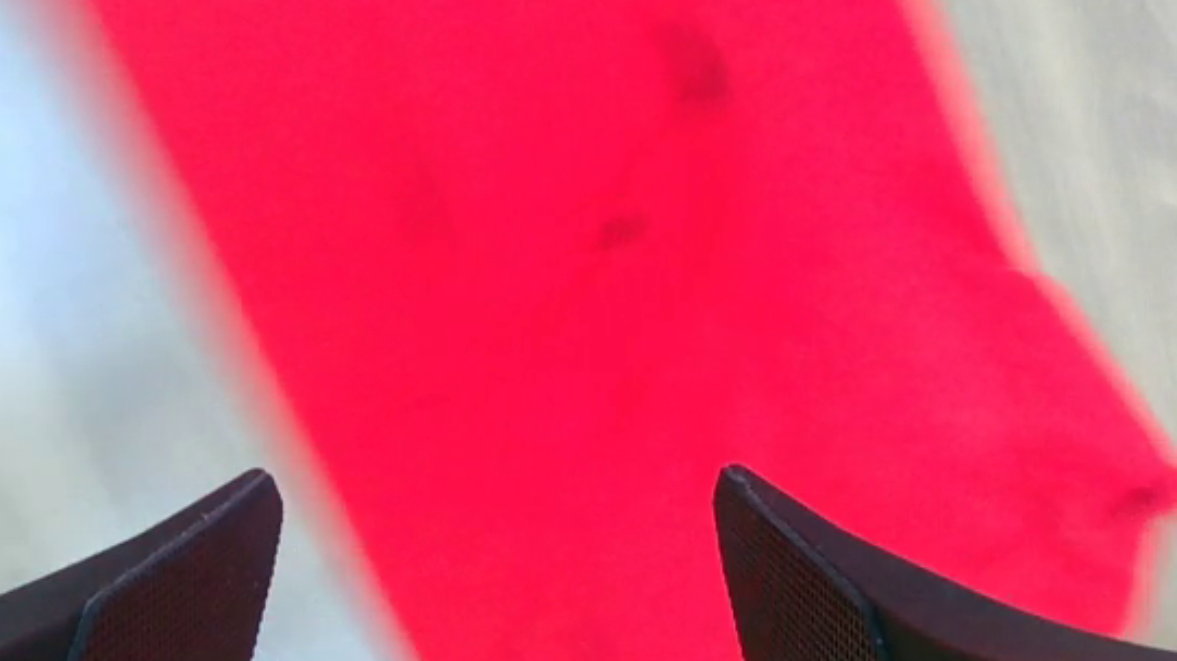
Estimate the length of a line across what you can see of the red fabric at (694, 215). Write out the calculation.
Physical size ≈ 24.7 cm
Edge pixels: (301, 419), (932, 92)
Size in pixels = √((932 − 301)² + (419 − 92)²) = 711 px
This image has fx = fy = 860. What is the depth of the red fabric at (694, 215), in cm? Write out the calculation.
Distance = focal length × physical size ÷ size in pixels = 860 × 24.7 ÷ 711 = 29.9 cm
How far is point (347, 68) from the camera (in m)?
0.269
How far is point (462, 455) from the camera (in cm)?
28.1
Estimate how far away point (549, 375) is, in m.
0.283
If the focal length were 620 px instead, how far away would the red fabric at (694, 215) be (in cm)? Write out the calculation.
Distance = focal length × physical size ÷ size in pixels = 620 × 24.7 ÷ 711 = 21.5 cm
